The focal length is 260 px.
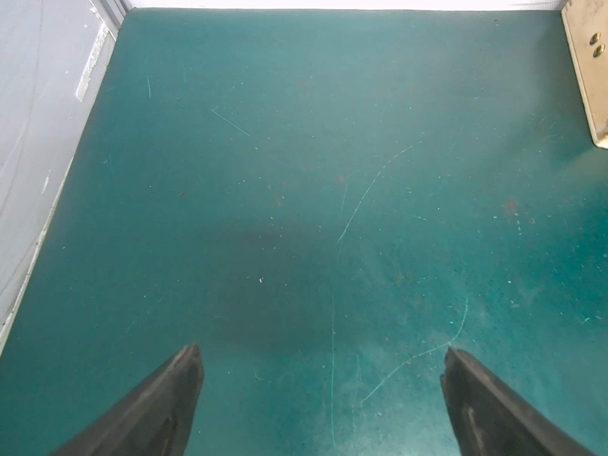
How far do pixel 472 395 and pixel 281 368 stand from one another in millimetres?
132

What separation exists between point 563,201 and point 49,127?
521mm

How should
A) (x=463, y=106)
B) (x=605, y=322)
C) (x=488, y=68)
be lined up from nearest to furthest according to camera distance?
(x=605, y=322) < (x=463, y=106) < (x=488, y=68)

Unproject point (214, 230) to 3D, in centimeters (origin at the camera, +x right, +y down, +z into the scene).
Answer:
(-7.5, 0.2, 22.5)

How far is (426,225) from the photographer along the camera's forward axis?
217 mm

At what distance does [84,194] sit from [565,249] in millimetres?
425

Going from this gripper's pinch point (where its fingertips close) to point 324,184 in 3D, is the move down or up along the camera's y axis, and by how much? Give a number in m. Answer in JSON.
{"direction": "up", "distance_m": 0.086}

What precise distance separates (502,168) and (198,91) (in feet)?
1.067

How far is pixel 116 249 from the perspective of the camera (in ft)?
0.732

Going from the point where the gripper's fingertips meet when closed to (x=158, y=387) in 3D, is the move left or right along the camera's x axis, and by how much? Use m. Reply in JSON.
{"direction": "left", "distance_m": 0.047}

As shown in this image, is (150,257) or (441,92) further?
(441,92)

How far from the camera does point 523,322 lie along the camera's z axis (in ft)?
0.608

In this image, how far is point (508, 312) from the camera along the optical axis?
188 millimetres

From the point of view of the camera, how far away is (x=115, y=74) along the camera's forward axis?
0.989 ft

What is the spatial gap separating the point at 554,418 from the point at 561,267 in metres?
0.107

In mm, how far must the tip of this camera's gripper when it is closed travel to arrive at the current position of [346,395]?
101

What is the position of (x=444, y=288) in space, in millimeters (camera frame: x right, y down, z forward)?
(113, 45, 197)

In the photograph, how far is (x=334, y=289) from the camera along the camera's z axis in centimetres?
20.2

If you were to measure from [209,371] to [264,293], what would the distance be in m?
0.060

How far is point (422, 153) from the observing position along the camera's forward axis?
0.244 metres

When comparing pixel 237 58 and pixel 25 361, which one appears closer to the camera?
pixel 25 361

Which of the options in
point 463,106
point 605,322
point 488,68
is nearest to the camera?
point 605,322

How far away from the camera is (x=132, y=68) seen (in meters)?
0.304

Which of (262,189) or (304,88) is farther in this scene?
(304,88)

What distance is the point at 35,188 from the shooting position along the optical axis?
27.6cm

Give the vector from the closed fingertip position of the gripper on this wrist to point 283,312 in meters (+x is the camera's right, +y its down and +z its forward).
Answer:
(-0.022, 0.012, 0.101)

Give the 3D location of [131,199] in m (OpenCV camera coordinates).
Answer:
(-0.152, -0.024, 0.240)
